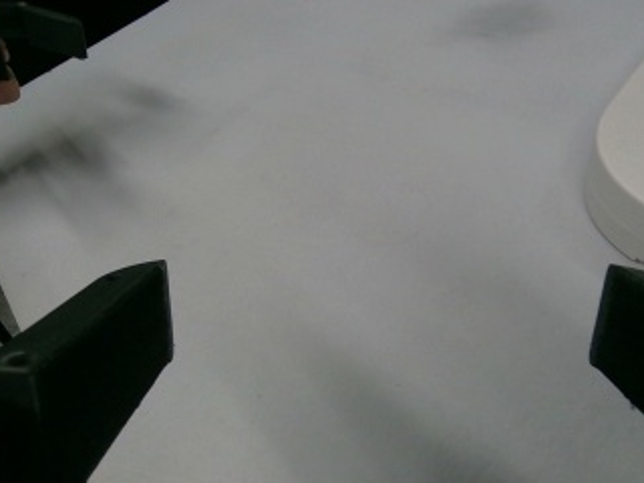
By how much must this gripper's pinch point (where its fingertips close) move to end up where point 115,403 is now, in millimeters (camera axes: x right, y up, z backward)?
(-47, -21, 38)

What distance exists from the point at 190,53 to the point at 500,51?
0.284m

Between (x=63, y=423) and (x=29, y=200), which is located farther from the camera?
(x=29, y=200)

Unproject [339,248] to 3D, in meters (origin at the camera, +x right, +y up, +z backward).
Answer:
(0.008, -0.003, -0.210)

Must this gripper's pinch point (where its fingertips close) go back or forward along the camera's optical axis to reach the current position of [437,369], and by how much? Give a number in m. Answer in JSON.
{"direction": "forward", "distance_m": 0.048}

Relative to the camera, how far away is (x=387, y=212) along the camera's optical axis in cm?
21.5

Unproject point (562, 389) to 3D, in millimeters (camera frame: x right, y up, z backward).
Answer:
(80, -49, -142)

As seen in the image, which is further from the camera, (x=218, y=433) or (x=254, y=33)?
(x=254, y=33)

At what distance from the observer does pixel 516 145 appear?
8.48 inches

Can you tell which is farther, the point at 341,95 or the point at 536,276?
the point at 341,95

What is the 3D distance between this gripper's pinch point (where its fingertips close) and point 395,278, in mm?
81

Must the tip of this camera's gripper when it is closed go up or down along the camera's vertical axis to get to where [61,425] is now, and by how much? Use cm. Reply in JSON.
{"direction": "down", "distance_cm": 2.0}

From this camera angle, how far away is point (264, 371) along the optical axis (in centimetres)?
18.2

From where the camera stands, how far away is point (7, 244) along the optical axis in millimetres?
304

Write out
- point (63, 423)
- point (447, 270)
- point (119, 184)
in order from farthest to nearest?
point (119, 184) → point (447, 270) → point (63, 423)

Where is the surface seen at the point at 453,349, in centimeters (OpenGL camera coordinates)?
(5.0, -4.0, -16.3)

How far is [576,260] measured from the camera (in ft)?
0.552

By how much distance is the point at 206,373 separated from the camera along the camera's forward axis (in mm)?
190

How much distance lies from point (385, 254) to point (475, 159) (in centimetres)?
7.0

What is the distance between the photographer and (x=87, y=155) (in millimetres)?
348

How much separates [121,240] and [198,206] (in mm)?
51

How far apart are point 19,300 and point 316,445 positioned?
0.682ft

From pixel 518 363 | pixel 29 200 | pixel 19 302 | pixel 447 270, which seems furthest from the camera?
pixel 29 200

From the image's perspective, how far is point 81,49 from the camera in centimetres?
30.3

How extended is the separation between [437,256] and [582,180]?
2.91 inches

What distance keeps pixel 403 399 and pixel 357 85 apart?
0.211 m

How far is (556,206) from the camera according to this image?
7.34 inches
